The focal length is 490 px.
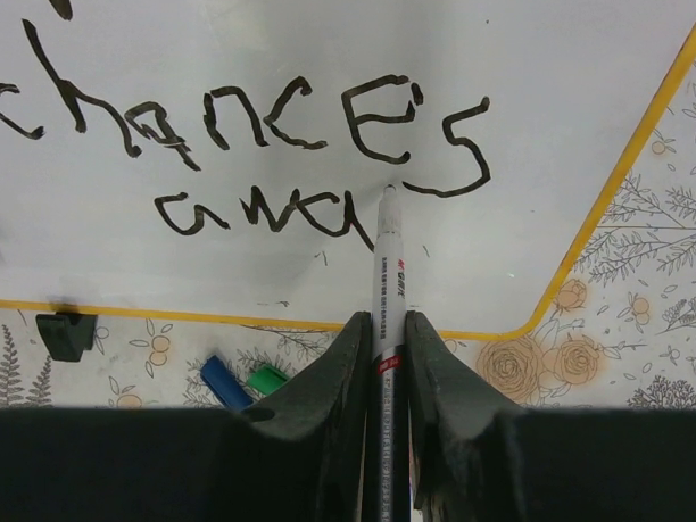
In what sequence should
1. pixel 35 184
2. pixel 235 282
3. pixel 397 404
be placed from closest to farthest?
pixel 397 404
pixel 35 184
pixel 235 282

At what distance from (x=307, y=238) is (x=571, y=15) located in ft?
0.414

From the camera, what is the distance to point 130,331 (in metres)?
0.278

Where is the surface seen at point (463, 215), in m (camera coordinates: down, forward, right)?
(-0.018, 0.195, 0.047)

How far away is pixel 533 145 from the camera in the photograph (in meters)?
0.169

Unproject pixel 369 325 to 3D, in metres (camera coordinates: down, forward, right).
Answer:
(0.017, 0.131, 0.006)

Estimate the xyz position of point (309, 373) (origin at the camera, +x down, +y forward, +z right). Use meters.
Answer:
(0.022, 0.097, -0.007)

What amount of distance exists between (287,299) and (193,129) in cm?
9.7

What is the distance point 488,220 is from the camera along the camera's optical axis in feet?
0.644

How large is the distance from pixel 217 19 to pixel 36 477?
0.143m

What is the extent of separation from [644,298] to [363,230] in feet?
0.623

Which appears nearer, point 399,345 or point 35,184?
point 399,345

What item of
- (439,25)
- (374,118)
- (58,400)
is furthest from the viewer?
(58,400)

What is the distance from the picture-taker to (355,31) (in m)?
0.146

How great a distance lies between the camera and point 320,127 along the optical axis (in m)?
0.171

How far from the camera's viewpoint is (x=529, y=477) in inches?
1.20

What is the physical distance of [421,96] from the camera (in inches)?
6.25

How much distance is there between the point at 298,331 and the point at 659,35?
21.4 centimetres

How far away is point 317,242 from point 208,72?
0.081m

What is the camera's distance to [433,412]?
0.076 metres

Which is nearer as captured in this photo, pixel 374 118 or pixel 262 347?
pixel 374 118

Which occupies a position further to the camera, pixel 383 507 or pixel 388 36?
pixel 388 36

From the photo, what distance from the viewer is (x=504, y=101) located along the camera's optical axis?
15.8 centimetres
